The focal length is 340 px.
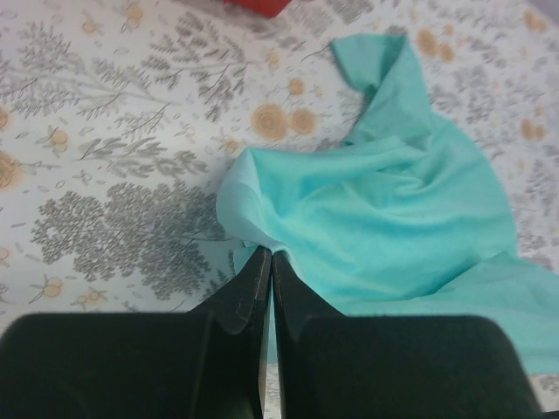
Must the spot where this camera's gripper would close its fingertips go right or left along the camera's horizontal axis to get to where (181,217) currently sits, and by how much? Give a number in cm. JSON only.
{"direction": "left", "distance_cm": 8.1}

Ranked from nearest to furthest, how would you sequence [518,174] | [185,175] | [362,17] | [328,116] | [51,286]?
[51,286] < [185,175] < [328,116] < [362,17] < [518,174]

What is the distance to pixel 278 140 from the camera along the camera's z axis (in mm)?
360

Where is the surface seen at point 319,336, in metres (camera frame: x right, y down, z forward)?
(0.004, 0.011, 0.031)

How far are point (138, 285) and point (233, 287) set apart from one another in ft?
0.74

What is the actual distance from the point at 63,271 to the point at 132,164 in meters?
0.10

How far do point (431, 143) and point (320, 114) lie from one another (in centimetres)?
17.2

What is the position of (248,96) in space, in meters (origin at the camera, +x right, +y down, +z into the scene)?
(-0.024, -0.118, 0.346)

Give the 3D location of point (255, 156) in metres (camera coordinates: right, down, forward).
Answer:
(-0.016, -0.051, 0.310)

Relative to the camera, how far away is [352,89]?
408mm

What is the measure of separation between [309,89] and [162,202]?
0.20 meters

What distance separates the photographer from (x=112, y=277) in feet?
0.93

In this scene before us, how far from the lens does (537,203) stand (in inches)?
22.97

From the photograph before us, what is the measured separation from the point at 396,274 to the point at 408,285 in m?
0.03

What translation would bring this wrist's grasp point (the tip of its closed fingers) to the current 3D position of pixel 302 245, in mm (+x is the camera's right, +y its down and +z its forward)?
(32, 16, 205)

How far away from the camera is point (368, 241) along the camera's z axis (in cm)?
39.6

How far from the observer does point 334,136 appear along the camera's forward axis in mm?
393

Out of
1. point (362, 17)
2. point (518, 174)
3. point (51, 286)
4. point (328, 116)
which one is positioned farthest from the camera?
point (518, 174)

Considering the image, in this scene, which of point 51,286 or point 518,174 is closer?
point 51,286

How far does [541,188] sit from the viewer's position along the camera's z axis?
0.59 meters

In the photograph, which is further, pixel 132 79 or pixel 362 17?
pixel 362 17

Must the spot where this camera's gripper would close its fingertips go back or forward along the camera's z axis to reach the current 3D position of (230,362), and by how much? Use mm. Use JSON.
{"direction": "back", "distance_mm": 101}

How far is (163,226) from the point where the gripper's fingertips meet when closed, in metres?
0.18

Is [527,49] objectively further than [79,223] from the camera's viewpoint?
Yes

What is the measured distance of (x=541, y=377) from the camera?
56.3 cm

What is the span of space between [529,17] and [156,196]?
0.71m

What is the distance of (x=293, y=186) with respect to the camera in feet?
1.10
